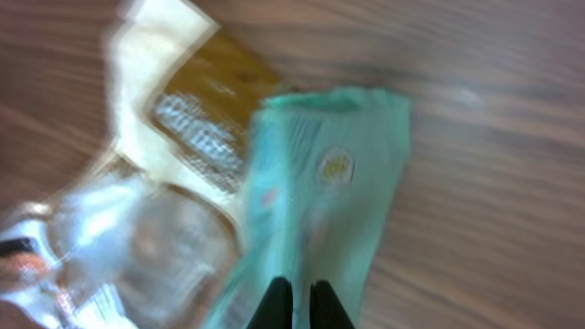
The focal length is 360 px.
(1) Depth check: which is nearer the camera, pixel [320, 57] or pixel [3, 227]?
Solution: Pixel [320, 57]
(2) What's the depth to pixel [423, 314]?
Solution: 201 millimetres
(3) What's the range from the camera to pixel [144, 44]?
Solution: 216 millimetres
